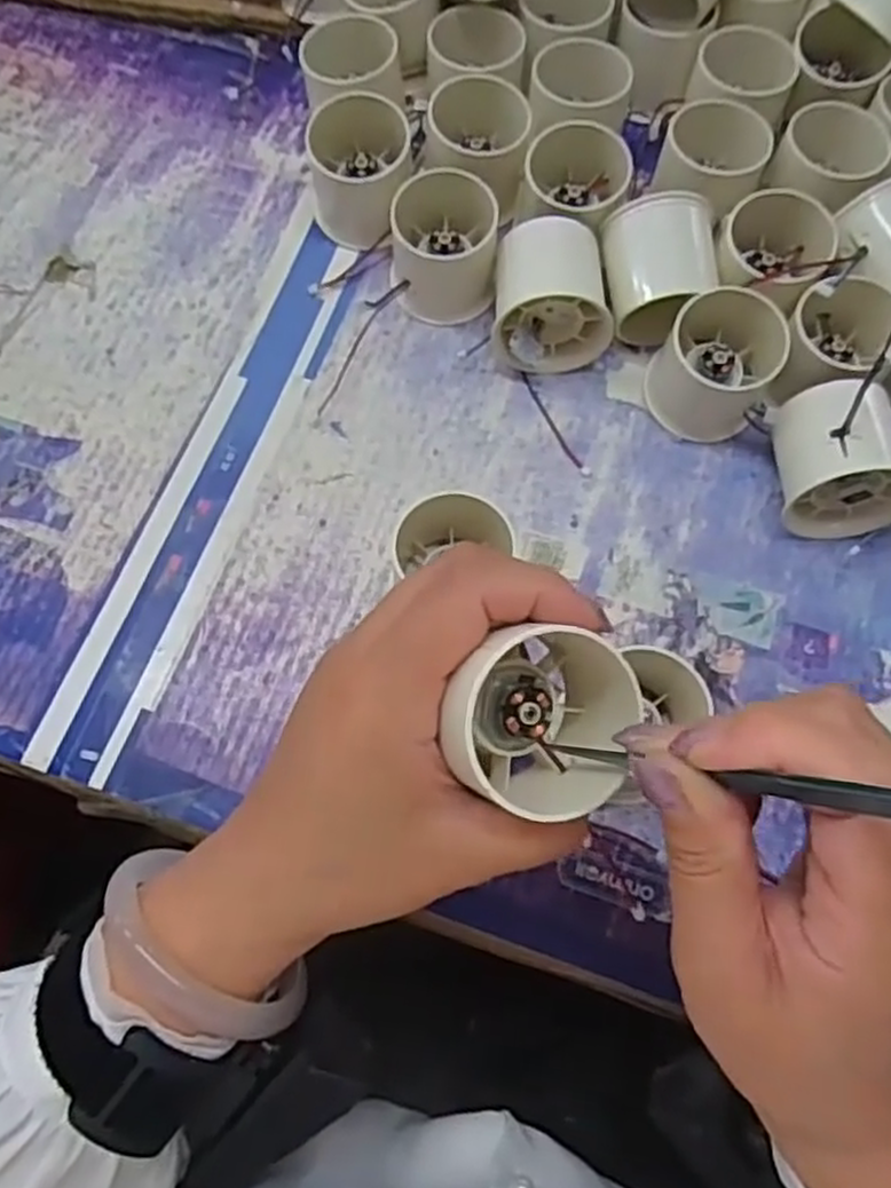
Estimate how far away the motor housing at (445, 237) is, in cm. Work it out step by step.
Endpoints: (444, 167), (444, 326)
Physical span ≈ 8.1 cm
Span in pixels = 326 - 167 = 159 px
Focal length ≈ 850 px
Distance = focal length · physical span / span in pixels = 850 · 8.1 / 159 = 43.3 cm
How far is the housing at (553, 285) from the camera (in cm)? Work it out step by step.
Endpoints: (553, 215), (553, 374)
Physical span ≈ 7.7 cm
Span in pixels = 374 - 215 = 159 px
Distance = focal length · physical span / span in pixels = 850 · 7.7 / 159 = 41.2 cm
